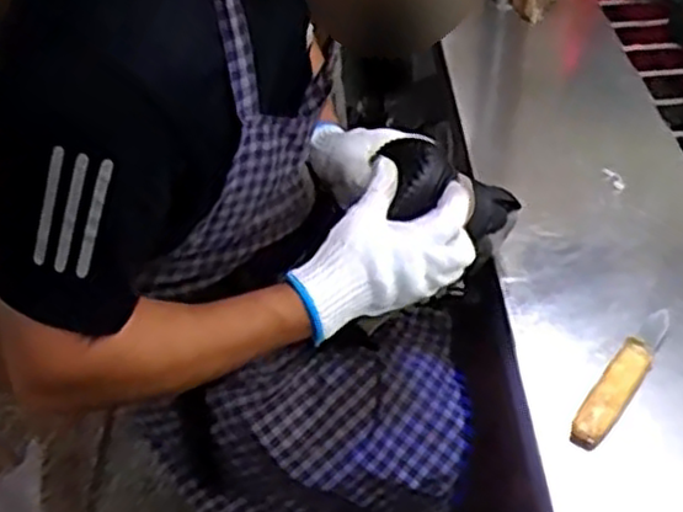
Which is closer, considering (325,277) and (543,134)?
(325,277)

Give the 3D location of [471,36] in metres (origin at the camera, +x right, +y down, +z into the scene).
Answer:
(0.210, -0.354, 1.366)

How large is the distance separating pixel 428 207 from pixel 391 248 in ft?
0.188

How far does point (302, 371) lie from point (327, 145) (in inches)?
9.28

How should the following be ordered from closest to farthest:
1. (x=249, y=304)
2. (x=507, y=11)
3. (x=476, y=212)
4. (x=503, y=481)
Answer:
(x=249, y=304) < (x=476, y=212) < (x=503, y=481) < (x=507, y=11)

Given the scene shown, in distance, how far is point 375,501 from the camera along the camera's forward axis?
2.883ft

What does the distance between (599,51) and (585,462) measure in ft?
2.563

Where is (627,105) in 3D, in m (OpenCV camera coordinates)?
(0.385, -0.203, 1.136)

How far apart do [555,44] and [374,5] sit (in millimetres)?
311

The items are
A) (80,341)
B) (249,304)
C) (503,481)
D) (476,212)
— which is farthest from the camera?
(503,481)

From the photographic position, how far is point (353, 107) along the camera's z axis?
1.728m

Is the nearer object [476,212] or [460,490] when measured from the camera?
[476,212]

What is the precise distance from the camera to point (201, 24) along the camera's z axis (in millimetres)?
658

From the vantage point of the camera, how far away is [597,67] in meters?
1.268

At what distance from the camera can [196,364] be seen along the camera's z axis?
672 millimetres

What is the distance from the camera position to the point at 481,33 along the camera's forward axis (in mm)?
1359

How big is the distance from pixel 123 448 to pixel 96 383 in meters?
1.037

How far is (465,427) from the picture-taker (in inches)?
34.33

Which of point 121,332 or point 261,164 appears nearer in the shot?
point 121,332

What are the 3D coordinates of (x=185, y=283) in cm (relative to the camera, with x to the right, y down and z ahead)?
(-14.8, 2.6, 81.3)

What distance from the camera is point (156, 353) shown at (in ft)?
2.142

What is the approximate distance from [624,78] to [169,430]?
0.768 m

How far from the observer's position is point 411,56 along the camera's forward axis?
156.7 centimetres
